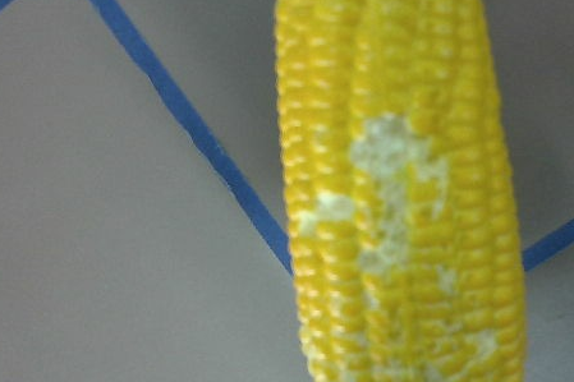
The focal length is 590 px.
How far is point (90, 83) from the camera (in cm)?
24.6
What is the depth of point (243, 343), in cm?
26.6
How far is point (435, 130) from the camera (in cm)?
12.0
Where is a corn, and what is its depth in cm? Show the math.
Pixel: (403, 228)
Opposite edges: (290, 218), (511, 196)
Apparent size = sqrt((511 - 290)**2 + (218 - 196)**2) = 222 px
True size ~ 4.8 cm
Depth = focal length * true size / apparent size = 590 * 4.8 / 222 = 12.8 cm
